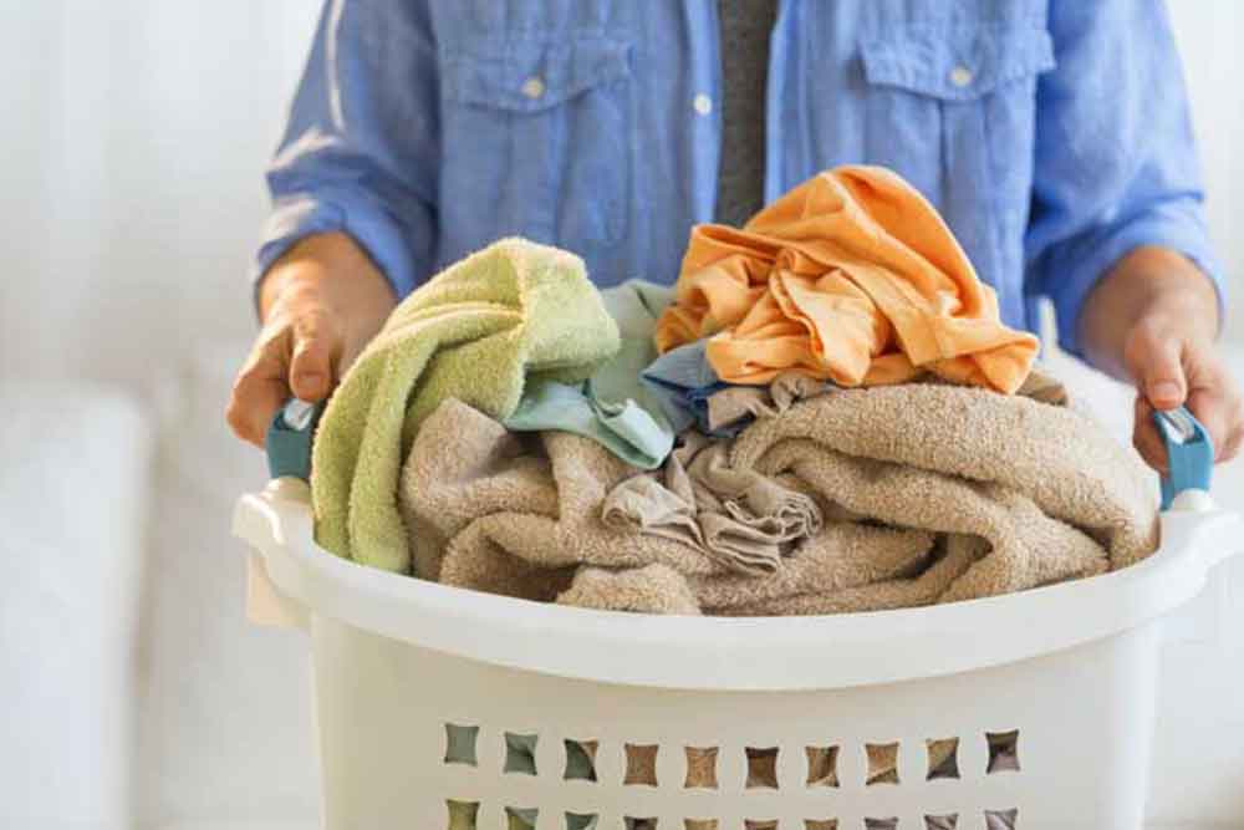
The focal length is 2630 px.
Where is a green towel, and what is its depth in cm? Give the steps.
Location: (440, 363)
Edges: (316, 540), (572, 254)
Apparent size = √((572 − 316)² + (540 − 254)²) = 384 px
True size ≈ 22.7 cm
Depth = focal length × true size ÷ apparent size = 2630 × 22.7 ÷ 384 = 155.5 cm
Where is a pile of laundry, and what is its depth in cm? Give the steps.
Location: (729, 428)
Edges: (325, 428), (1133, 453)
Apparent size = √((1133 − 325)² + (453 − 428)²) = 808 px
True size ≈ 47.5 cm
Depth = focal length × true size ÷ apparent size = 2630 × 47.5 ÷ 808 = 154.6 cm
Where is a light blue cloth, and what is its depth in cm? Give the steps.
Location: (611, 387)
Edges: (589, 437), (658, 285)
Apparent size = √((658 − 589)² + (437 − 285)²) = 167 px
True size ≈ 10.1 cm
Depth = focal length × true size ÷ apparent size = 2630 × 10.1 ÷ 167 = 159.1 cm
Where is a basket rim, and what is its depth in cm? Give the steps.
Location: (734, 637)
Edges: (271, 578), (1197, 592)
Apparent size = √((1197 − 271)² + (592 − 578)²) = 926 px
True size ≈ 49.1 cm
Depth = focal length × true size ÷ apparent size = 2630 × 49.1 ÷ 926 = 139.5 cm
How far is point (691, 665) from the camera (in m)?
1.38
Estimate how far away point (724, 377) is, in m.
1.58
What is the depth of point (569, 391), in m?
1.60
